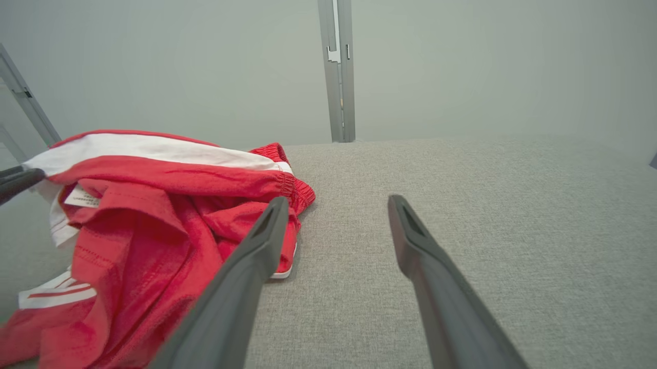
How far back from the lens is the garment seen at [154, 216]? Around 17.2 centimetres.
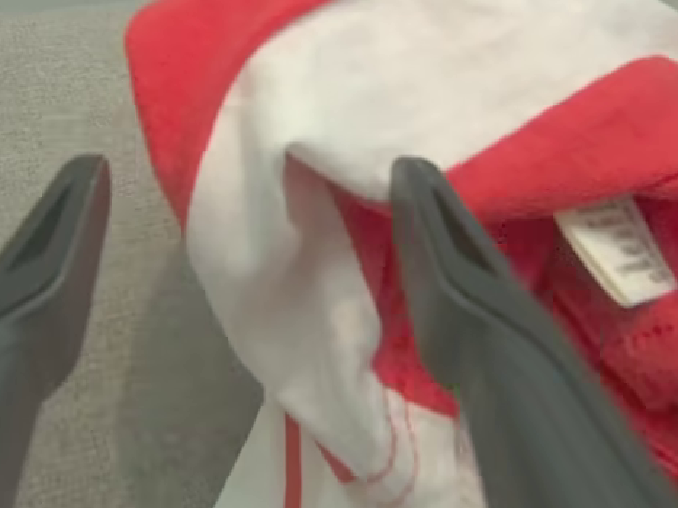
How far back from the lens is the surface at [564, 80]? Around 12.3 centimetres.
